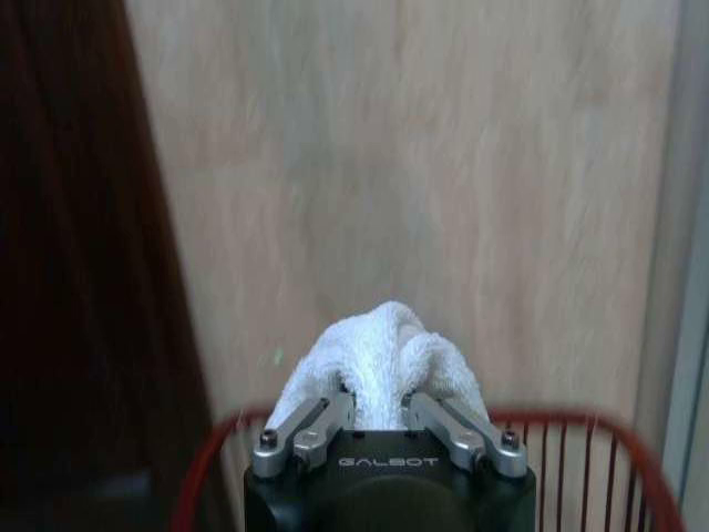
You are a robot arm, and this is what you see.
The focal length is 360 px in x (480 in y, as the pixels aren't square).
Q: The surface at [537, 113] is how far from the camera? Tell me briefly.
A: The camera is 0.369 metres from the surface at [537, 113].
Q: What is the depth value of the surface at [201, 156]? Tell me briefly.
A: About 0.395 metres from the camera.
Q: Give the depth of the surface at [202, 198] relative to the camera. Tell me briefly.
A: About 0.405 metres.
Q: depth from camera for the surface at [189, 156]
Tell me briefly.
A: 0.395 metres.
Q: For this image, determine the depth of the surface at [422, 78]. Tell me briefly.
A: Depth: 0.367 metres.
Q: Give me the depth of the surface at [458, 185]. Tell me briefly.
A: Depth: 0.391 metres.
